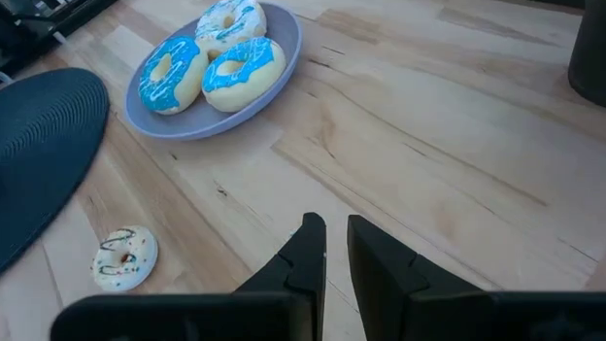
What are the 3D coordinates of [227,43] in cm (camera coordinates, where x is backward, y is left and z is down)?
(-32.1, 7.6, -12.9)

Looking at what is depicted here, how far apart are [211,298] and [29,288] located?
32.0 cm

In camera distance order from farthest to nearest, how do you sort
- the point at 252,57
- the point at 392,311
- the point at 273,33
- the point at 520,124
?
the point at 273,33 → the point at 252,57 → the point at 520,124 → the point at 392,311

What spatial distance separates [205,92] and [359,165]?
0.153 m

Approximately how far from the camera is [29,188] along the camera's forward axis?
1.086ft

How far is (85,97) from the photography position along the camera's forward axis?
404 mm

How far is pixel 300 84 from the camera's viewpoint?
0.981 feet

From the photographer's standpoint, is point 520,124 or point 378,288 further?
point 520,124

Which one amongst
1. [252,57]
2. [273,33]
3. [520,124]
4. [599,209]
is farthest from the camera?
[273,33]

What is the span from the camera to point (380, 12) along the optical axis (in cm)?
32.5

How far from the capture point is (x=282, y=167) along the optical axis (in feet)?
0.821

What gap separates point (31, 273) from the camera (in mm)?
268

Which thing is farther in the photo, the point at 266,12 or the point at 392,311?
the point at 266,12

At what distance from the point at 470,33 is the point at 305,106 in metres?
0.155

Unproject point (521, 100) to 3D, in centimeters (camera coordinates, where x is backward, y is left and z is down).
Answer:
(-22.0, -15.4, -4.9)

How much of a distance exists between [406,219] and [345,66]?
0.162 m

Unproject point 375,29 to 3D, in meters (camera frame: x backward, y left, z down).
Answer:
(-0.311, -0.071, -0.139)

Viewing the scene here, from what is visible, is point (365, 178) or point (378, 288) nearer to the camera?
point (378, 288)

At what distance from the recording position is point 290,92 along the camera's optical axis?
0.972ft

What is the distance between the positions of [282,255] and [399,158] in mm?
168

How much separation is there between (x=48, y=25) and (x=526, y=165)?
0.706 metres

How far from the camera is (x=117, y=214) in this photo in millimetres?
276

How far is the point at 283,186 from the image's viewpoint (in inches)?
9.45
